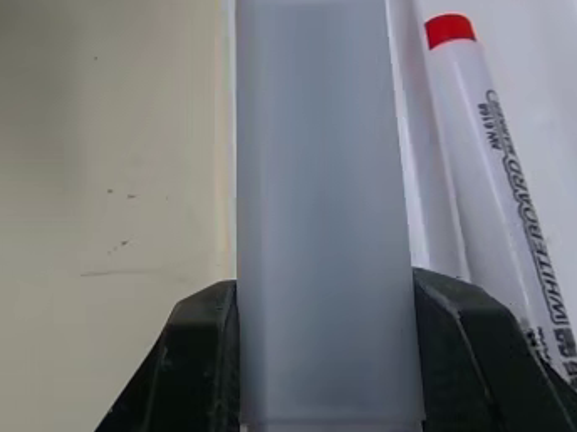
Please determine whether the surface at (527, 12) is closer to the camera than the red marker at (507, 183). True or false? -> False
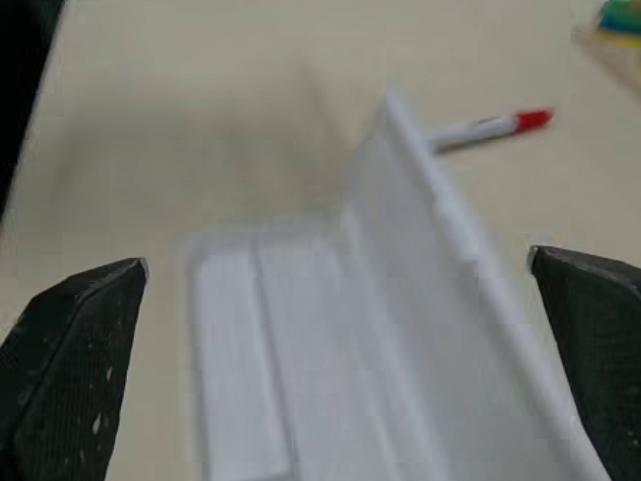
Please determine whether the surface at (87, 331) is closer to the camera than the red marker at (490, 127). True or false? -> True
